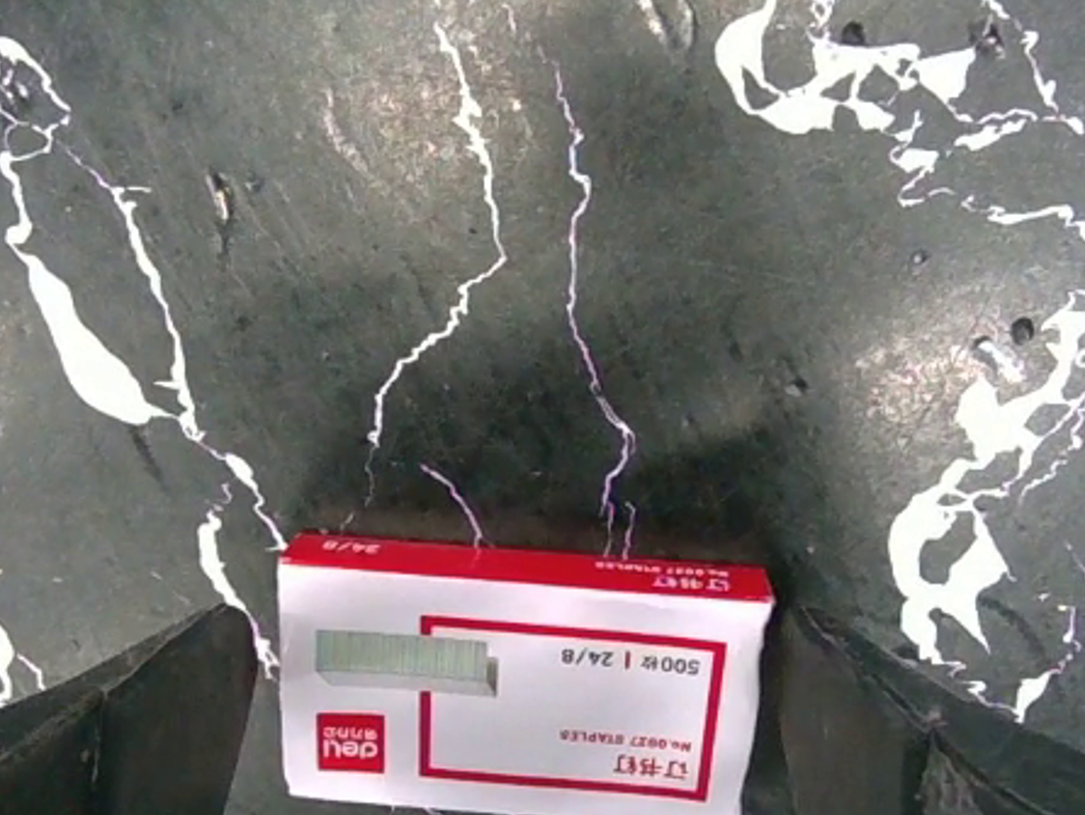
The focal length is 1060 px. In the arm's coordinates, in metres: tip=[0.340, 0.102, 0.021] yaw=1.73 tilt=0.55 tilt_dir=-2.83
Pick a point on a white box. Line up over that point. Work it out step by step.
White box: at (580, 721)
Where the gripper would land: (508, 631)
Offset right in the picture ≈ 0.010 m
Offset up in the picture ≈ -0.013 m
Picture right, in the arm's axes = (cos(yaw), sin(yaw)) = (cos(1.73), sin(1.73)) = (-0.159, 0.987)
Picture up, in the arm's axes = (-sin(yaw), cos(yaw)) = (-0.987, -0.159)
Move = offset right × picture right + offset up × picture up = 0.010 × (-0.159, 0.987) + (-0.013) × (-0.987, -0.159) = (0.011, 0.012) m
Target = tip + move = (0.340, 0.102) + (0.011, 0.012) = (0.351, 0.114) m
Length of the move = √(0.011² + 0.012²) = 0.016 m
Already lined up (within 0.02 m)? 0.016 < 0.02, so yes
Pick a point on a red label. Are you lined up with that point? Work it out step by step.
Red label: at (351, 733)
Where the gripper would land: (508, 631)
Offset right in the picture ≈ -0.023 m
Offset up in the picture ≈ -0.017 m
Picture right, in the arm's axes = (cos(yaw), sin(yaw)) = (cos(1.73), sin(1.73)) = (-0.159, 0.987)
Picture up, in the arm's axes = (-sin(yaw), cos(yaw)) = (-0.987, -0.159)
Move = offset right × picture right + offset up × picture up = -0.023 × (-0.159, 0.987) + (-0.017) × (-0.987, -0.159) = (0.020, -0.020) m
Target = tip + move = (0.340, 0.102) + (0.020, -0.020) = (0.360, 0.082) m
Length of the move = √(0.020² + (-0.020)²) = 0.028 m
Lined up (within 0.02 m)? 0.028 ≥ 0.02, so no
